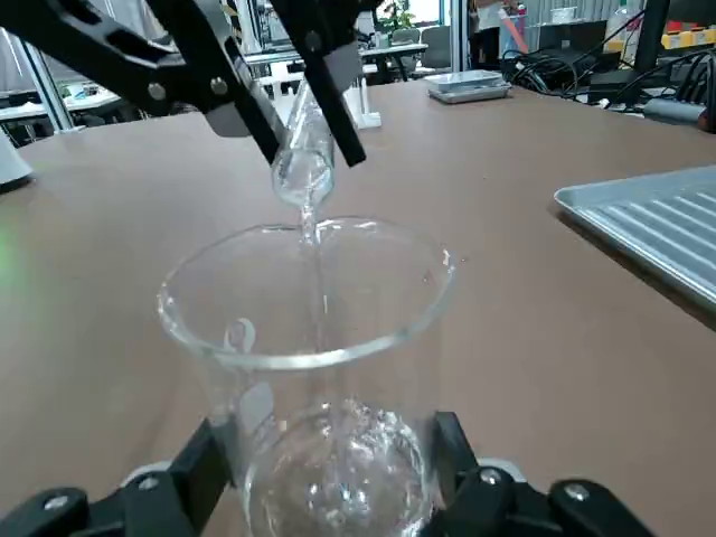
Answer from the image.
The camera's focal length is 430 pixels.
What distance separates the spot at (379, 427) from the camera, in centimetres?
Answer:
Looks like 15.1 cm.
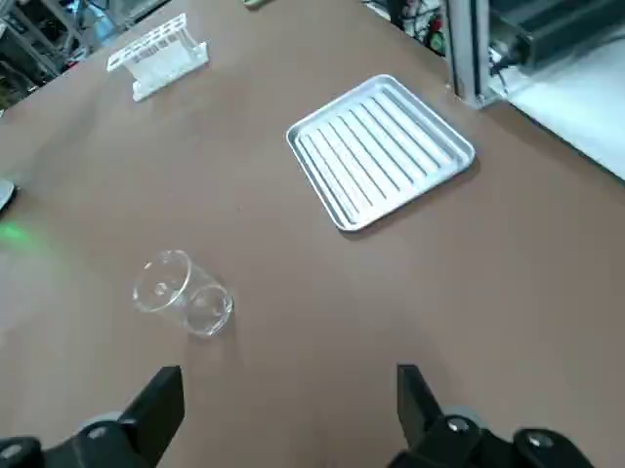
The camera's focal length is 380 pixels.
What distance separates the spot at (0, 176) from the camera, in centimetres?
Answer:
Looks like 103.6 cm.
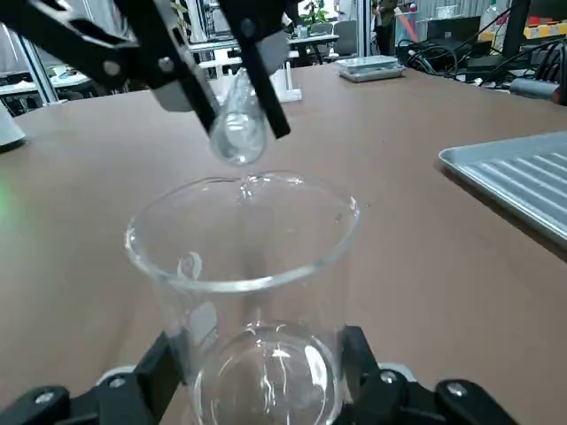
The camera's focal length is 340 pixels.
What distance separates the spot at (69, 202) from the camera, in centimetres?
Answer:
Looks like 40.3 cm.
